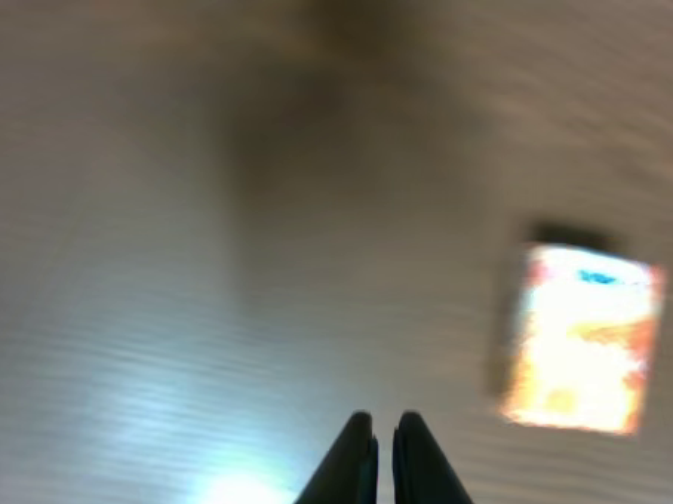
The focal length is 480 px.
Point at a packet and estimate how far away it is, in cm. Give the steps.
Pixel: (592, 294)
Edges: (569, 427), (598, 252)
Apparent size = √((598 - 569)² + (427 - 252)²) = 177 px
Real size ≈ 7.7 cm
Depth = focal length · real size / apparent size = 480 · 7.7 / 177 = 20.9 cm
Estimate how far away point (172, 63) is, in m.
0.177
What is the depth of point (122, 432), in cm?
18.2
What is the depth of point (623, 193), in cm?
23.1
